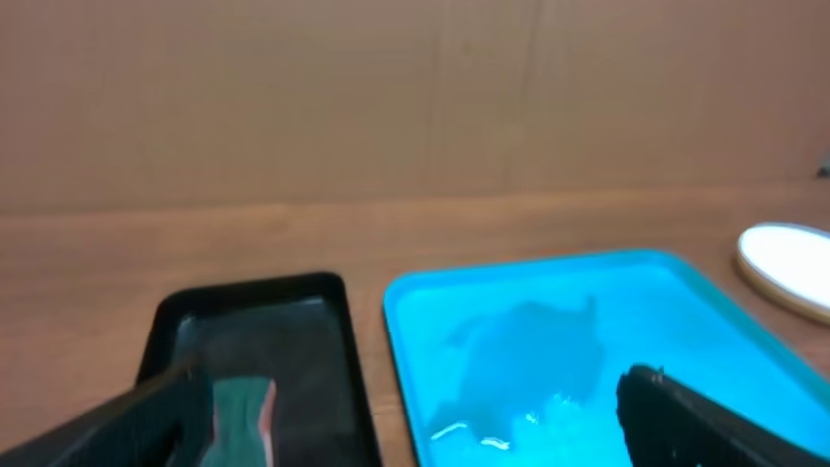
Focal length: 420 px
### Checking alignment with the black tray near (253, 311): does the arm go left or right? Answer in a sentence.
The side of the gripper that the black tray near (253, 311) is on is the left.

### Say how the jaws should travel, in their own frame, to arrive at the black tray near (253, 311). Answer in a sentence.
In the gripper's frame, the offset from the fingertips to the black tray near (253, 311) is 18.2 centimetres to the left, 21.1 centimetres down and 31.1 centimetres forward.

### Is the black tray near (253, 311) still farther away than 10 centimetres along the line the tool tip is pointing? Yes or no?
yes

